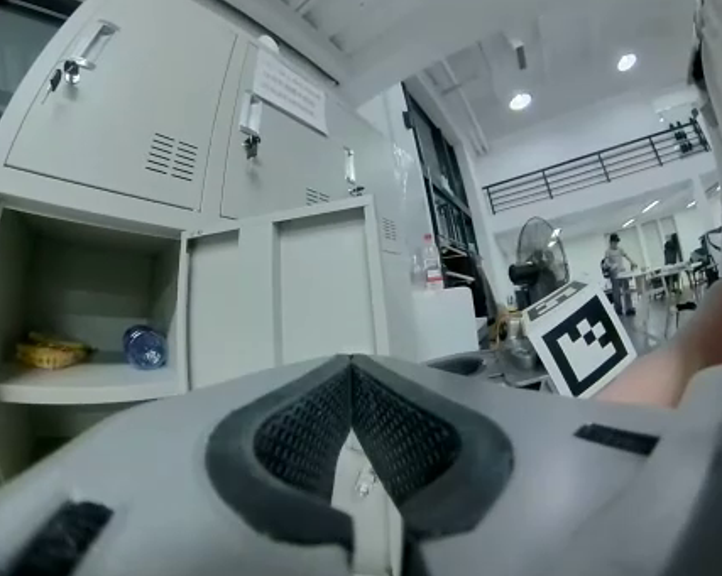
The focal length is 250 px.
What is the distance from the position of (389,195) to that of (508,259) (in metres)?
6.812

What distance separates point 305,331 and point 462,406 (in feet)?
0.621

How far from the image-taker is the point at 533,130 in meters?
4.931

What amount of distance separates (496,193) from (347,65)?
231.22 inches

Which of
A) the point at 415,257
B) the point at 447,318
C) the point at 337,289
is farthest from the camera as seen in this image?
the point at 415,257

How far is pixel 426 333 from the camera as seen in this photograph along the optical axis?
79.2 centimetres

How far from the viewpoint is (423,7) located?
3.034 ft

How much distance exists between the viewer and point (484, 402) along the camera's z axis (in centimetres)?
7.6

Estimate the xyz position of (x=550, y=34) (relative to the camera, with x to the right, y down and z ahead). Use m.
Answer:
(3.524, -4.210, 2.486)

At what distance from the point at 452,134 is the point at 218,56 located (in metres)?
5.945

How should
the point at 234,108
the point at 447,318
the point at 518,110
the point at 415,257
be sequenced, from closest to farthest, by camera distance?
1. the point at 234,108
2. the point at 447,318
3. the point at 415,257
4. the point at 518,110

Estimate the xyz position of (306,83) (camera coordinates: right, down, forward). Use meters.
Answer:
(-0.134, -0.503, 0.492)

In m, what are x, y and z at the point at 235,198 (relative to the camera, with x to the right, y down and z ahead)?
(-0.194, -0.133, 0.348)

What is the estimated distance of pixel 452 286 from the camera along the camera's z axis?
87.29 inches

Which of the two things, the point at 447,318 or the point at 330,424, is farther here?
the point at 447,318

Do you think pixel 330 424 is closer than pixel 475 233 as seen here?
Yes

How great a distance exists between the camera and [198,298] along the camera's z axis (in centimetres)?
29.1

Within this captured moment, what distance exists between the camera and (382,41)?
44.10 inches

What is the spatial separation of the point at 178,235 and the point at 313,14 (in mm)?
1658

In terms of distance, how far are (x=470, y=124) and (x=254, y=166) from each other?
6.347m

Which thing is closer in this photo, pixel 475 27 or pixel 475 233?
pixel 475 27

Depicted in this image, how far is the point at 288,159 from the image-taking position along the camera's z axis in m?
0.437

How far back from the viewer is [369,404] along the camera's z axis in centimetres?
10.2
